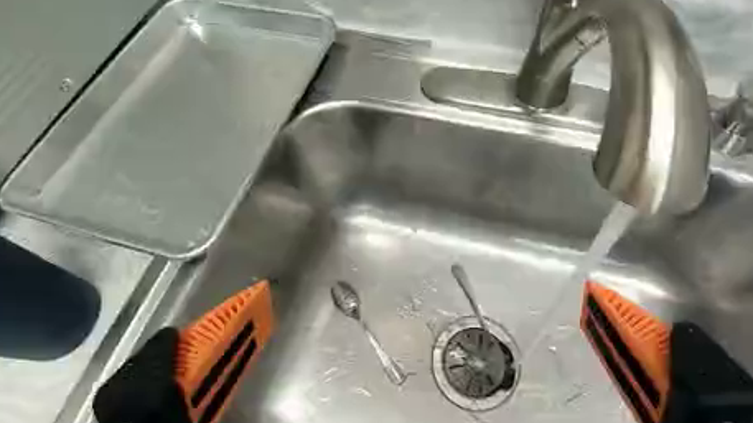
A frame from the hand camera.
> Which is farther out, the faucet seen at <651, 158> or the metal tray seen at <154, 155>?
the metal tray
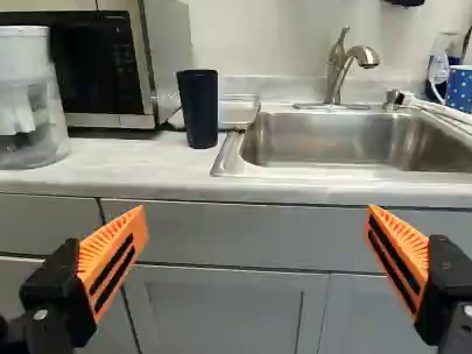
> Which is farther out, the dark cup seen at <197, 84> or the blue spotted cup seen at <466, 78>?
the blue spotted cup
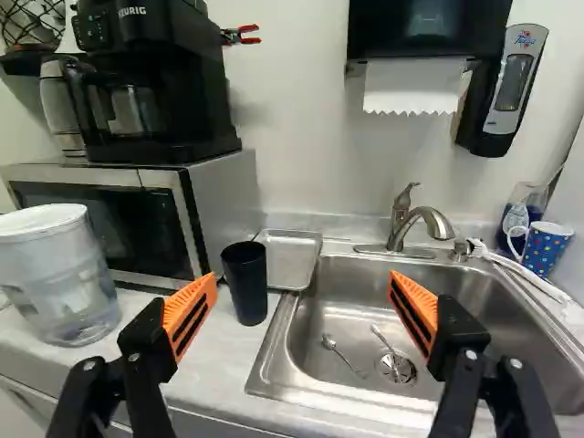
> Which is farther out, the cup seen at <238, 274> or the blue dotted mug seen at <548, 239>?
the blue dotted mug
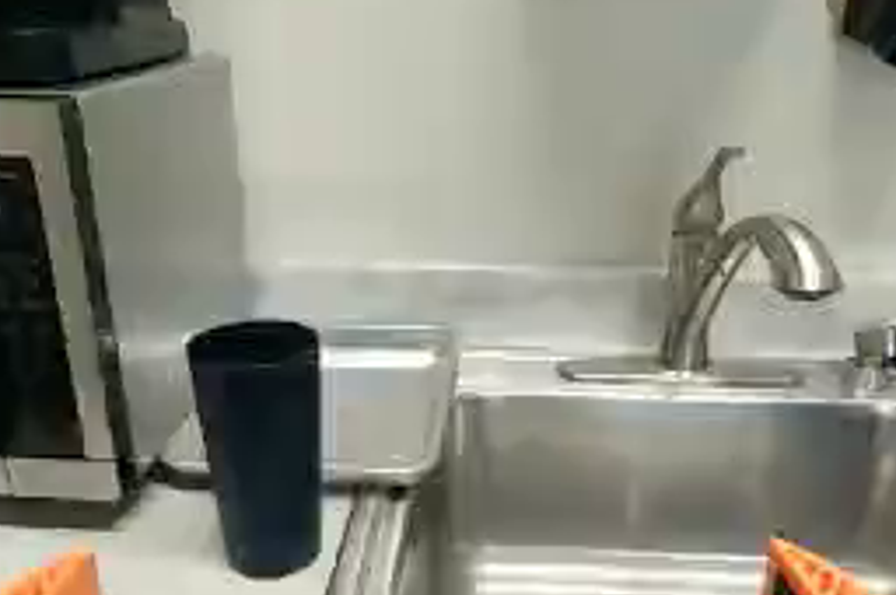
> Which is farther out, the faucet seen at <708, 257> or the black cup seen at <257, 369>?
the faucet
